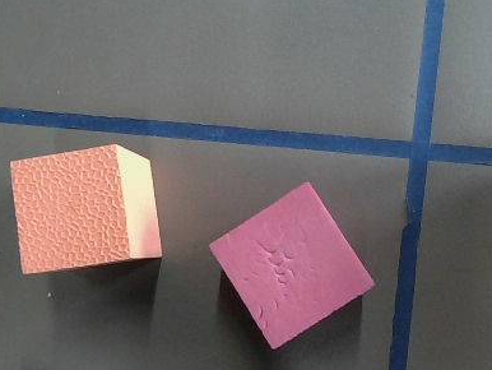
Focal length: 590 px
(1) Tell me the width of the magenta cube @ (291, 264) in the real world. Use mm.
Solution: 59
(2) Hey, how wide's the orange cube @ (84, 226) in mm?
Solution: 80
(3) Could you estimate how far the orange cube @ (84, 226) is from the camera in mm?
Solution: 303
